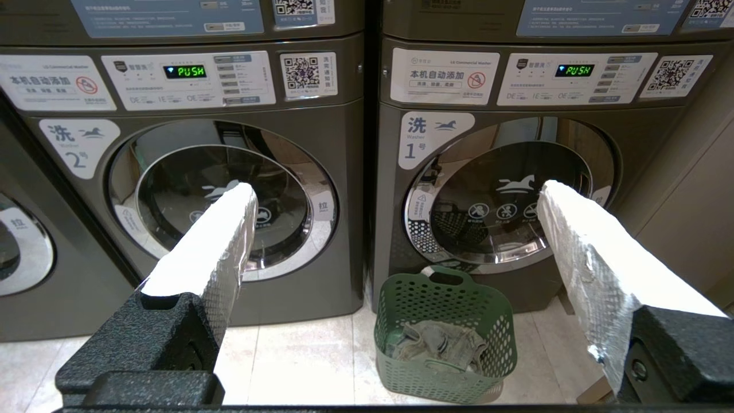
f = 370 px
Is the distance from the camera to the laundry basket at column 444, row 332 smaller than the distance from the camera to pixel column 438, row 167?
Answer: No.
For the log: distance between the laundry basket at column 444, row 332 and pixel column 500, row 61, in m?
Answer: 0.861 m.
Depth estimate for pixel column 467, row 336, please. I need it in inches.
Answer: 47.8 in.
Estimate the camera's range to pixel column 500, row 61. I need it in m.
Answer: 0.667 m.
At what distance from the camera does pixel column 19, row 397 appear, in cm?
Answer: 115.4 cm.
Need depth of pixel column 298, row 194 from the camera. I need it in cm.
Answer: 91.8 cm.
